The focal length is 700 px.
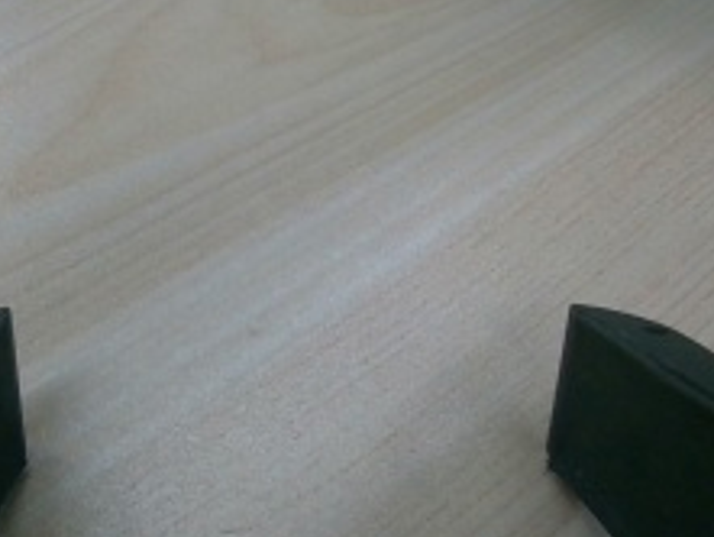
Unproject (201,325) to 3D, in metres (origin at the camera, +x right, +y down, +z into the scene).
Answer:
(-0.025, 0.009, 0.111)

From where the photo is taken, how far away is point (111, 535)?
9.1 centimetres

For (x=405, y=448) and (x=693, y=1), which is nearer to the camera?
(x=405, y=448)

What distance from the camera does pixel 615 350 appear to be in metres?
0.08

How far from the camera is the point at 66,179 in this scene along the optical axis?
0.12m

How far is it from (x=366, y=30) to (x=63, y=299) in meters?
0.09

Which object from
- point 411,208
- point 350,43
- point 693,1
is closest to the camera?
point 411,208

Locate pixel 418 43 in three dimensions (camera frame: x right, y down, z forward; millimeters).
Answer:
(12, -47, 153)

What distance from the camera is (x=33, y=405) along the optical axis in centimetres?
9.9

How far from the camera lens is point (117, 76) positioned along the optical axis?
136mm

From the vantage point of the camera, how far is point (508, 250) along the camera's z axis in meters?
0.13

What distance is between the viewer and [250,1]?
15.3 cm

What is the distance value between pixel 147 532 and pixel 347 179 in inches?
2.78

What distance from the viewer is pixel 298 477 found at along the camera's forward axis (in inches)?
3.96

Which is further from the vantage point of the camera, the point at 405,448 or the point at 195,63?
the point at 195,63

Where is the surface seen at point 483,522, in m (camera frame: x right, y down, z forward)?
(0.017, 0.036, 0.102)

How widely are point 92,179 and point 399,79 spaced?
0.07 metres

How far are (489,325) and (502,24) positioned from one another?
74 millimetres

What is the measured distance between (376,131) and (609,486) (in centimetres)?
7.8

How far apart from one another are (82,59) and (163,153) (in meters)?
0.03

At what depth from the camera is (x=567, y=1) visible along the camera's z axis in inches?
6.58

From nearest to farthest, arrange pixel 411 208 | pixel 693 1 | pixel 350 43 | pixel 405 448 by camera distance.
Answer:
1. pixel 405 448
2. pixel 411 208
3. pixel 350 43
4. pixel 693 1

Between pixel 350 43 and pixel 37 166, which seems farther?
pixel 350 43
